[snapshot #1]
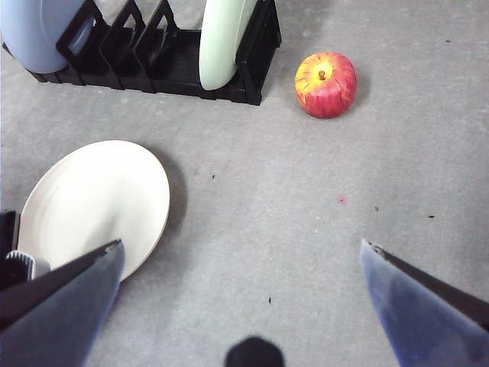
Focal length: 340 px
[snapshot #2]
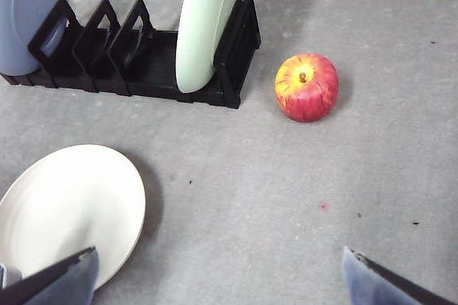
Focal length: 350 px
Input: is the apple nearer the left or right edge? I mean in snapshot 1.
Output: Right
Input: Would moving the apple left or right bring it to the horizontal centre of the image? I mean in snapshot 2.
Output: Left
